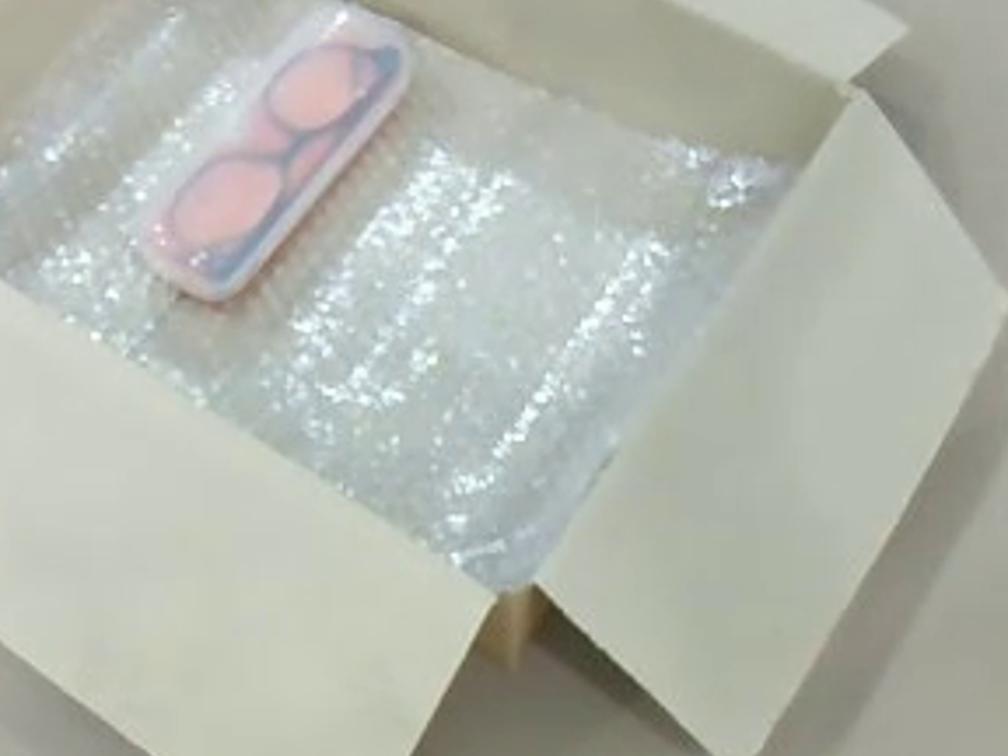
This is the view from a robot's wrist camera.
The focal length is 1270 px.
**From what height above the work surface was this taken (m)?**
0.496 m

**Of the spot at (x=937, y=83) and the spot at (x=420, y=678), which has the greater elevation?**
The spot at (x=420, y=678)

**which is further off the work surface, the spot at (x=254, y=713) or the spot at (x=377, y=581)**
The spot at (x=377, y=581)

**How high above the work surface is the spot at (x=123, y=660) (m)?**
0.054 m

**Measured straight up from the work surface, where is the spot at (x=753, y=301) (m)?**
0.103 m

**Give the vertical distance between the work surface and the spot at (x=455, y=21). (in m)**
0.028 m

